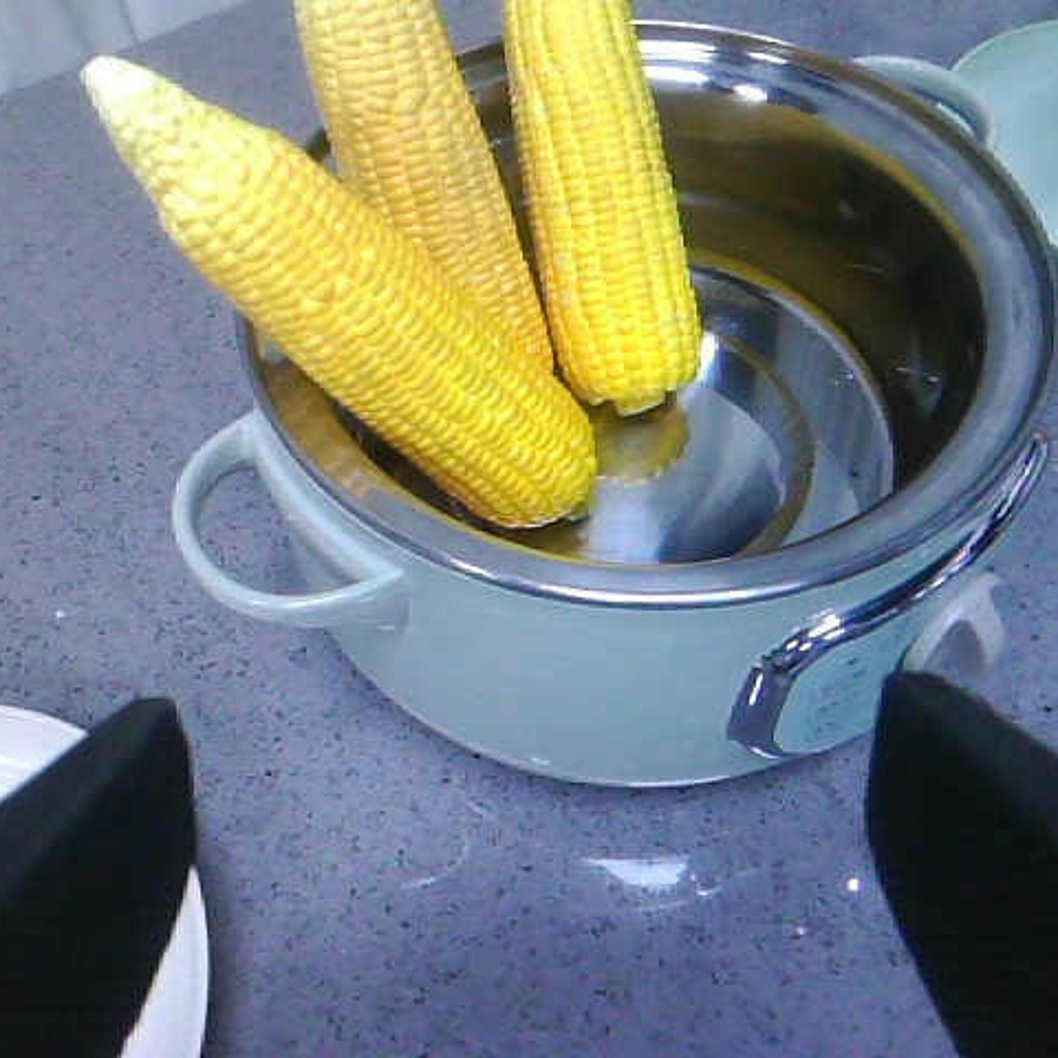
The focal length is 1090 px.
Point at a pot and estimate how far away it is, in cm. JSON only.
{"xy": [702, 633], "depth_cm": 26.8}
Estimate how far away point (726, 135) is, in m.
0.394
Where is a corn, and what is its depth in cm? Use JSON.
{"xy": [325, 276], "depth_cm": 27.7}
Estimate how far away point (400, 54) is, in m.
0.316
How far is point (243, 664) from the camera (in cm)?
40.2
